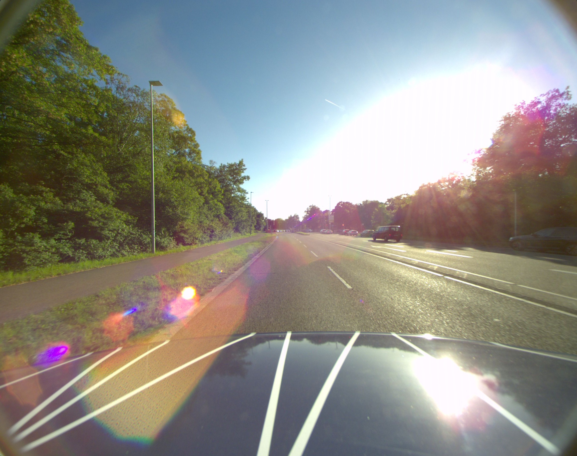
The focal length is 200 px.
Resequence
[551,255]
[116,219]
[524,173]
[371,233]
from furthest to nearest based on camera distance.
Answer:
1. [371,233]
2. [524,173]
3. [551,255]
4. [116,219]

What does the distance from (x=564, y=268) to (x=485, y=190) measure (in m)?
22.5

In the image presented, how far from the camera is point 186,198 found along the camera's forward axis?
1669 cm

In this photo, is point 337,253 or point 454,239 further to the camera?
point 454,239

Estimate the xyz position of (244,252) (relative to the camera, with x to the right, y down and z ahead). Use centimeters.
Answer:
(-333, 161, 1497)

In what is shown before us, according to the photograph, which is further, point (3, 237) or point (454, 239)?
point (454, 239)

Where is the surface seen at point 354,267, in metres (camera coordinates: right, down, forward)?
(2.77, 1.57, 8.59)

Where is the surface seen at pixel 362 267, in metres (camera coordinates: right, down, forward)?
(3.02, 1.54, 8.37)

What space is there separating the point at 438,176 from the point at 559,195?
49.0 meters

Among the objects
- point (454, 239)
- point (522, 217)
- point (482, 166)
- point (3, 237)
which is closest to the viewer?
point (3, 237)

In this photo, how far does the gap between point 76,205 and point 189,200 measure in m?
6.00

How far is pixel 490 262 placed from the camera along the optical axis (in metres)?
9.33

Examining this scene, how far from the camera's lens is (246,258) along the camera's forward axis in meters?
12.0

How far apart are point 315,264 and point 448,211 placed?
3307 centimetres

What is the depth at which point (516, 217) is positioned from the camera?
865 inches

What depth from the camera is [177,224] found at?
46.7 ft

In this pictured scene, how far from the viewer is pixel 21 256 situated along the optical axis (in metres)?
6.62

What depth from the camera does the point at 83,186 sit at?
1042cm

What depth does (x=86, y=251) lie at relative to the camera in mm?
8697

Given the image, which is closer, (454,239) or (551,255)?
(551,255)

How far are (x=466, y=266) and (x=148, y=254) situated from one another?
1615 cm

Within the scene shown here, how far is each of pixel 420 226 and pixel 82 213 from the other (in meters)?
50.3

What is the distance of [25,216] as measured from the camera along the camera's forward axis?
709 cm
